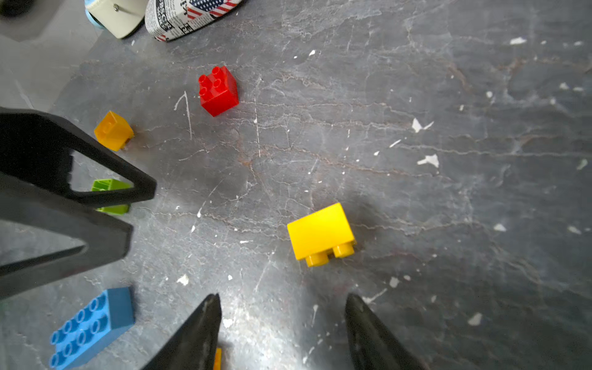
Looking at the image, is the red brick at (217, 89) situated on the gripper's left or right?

left

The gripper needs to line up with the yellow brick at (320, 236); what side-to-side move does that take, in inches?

0.7 to the right

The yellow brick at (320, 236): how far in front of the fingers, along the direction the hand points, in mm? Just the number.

25

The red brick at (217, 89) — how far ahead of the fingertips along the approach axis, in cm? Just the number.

14.3

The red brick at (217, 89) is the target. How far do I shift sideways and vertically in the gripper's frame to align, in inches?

2.5 to the left; 3.0 up

